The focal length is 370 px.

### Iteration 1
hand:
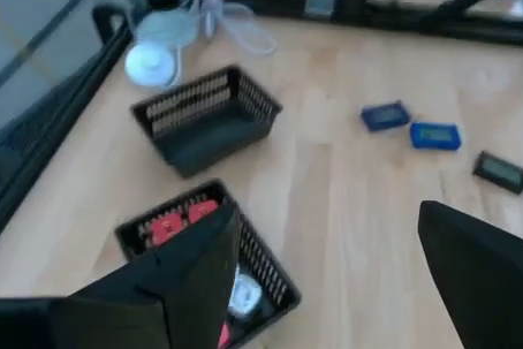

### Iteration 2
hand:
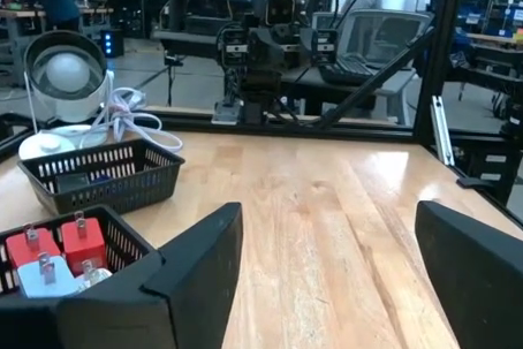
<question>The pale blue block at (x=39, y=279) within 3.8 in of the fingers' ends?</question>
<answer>No.</answer>
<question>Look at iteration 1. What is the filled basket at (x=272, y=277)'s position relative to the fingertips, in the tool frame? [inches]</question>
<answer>Left by 1.2 in, down by 6.8 in, forward by 7.4 in.</answer>
